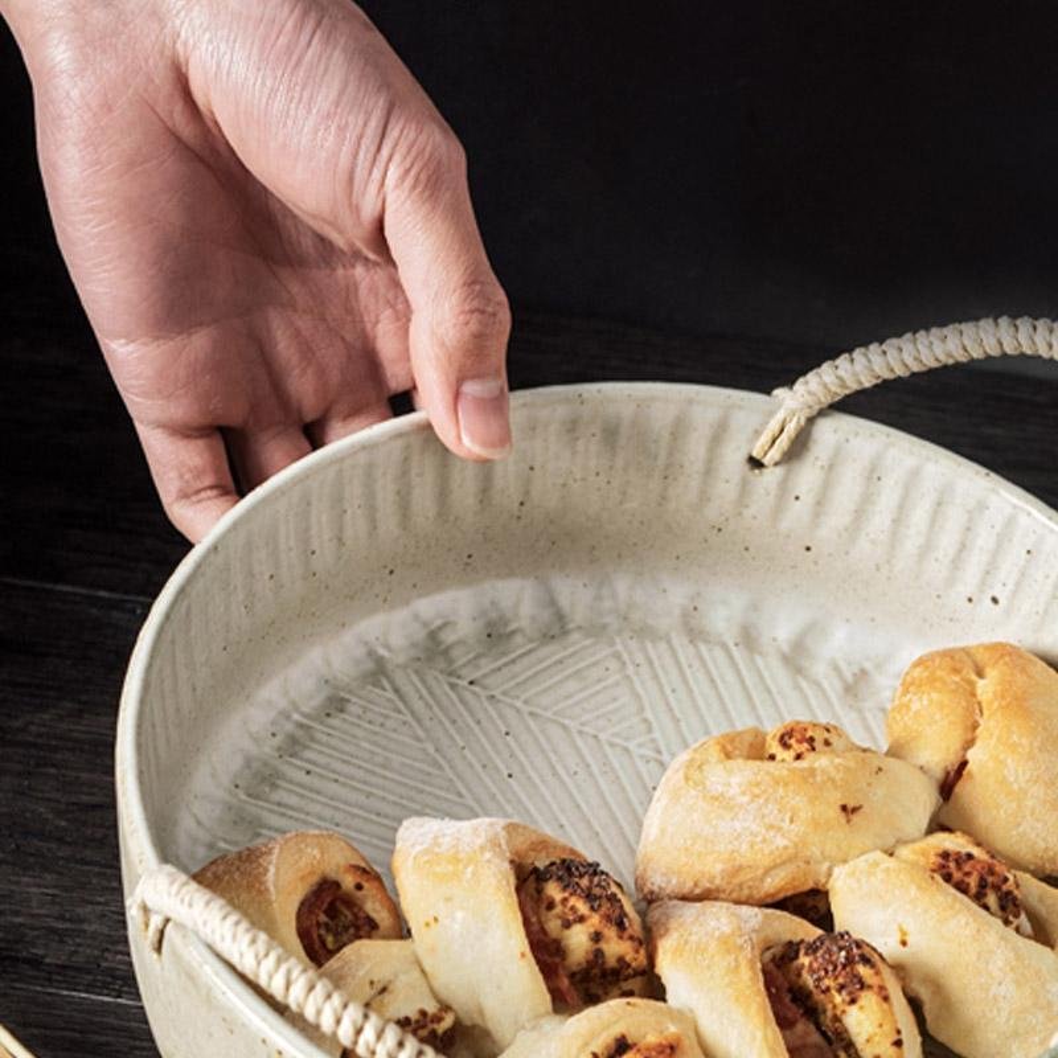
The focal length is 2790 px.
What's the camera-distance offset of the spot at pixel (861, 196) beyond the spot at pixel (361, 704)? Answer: 190 mm
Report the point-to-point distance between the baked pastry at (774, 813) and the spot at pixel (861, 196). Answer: 317 mm
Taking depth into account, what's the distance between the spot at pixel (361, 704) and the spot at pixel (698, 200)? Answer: 266 mm
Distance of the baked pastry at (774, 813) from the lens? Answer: 609 mm
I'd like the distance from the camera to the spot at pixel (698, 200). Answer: 885 mm
